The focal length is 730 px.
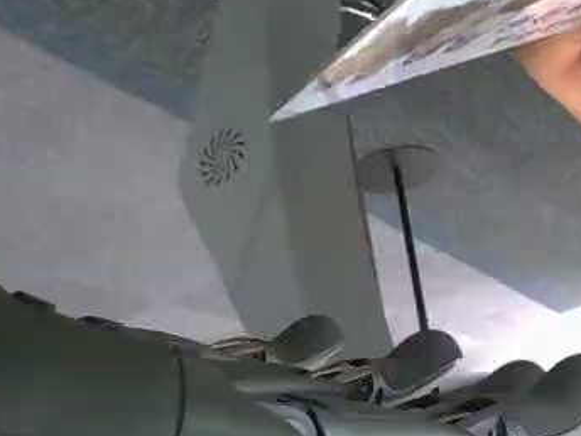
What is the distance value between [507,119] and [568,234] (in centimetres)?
101.4

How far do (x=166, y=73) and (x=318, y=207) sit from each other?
76.6 centimetres

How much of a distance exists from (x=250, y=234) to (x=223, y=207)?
0.235ft

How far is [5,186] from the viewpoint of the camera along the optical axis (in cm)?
204.0

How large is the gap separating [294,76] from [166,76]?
2.106 ft

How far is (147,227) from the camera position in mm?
2350

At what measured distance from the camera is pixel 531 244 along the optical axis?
2.863 meters

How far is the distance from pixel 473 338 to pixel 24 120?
2915mm

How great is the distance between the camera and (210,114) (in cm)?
113.5

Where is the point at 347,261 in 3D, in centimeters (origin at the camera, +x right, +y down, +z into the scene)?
(8.6, 6.3, 106.9)

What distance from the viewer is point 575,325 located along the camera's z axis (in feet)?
13.419

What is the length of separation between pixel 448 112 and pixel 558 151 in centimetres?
49.0

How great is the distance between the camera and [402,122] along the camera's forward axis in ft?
6.456

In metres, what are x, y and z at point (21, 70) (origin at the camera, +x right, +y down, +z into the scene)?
(-0.560, -0.314, 1.631)

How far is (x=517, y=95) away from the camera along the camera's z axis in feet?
6.213

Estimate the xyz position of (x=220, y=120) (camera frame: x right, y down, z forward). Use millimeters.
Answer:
(-100, -146, 1117)

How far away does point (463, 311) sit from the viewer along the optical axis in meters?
3.534

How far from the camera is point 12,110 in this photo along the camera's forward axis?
1.754 meters
